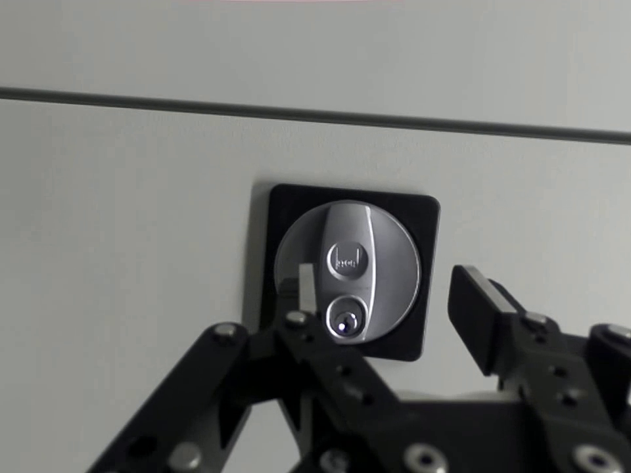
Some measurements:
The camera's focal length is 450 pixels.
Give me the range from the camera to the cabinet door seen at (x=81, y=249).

~24.1 centimeters

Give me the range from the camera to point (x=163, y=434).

~8.2 centimeters

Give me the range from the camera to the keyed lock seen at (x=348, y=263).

~22.2 centimeters

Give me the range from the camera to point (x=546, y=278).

~23.6 centimeters

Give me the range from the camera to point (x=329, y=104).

~23.4 centimeters

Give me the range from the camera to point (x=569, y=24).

~22.7 centimeters

